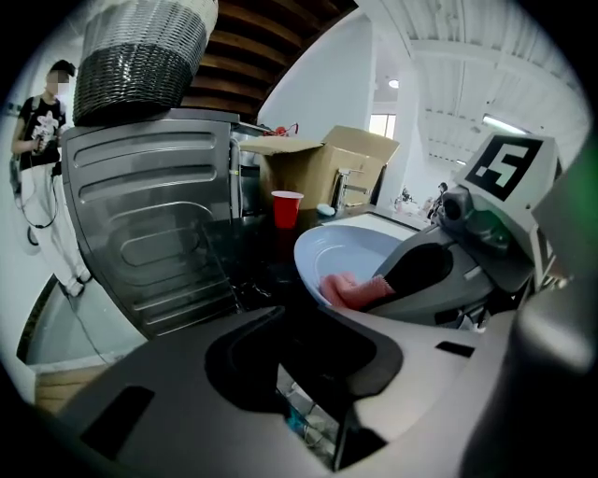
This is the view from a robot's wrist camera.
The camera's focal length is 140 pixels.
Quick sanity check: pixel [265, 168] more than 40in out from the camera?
no
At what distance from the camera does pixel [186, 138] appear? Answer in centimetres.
26.5cm
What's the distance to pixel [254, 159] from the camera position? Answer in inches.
45.7in
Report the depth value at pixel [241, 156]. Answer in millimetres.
1118mm
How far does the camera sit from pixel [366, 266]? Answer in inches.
9.0in
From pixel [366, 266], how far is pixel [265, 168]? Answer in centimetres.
76.1cm
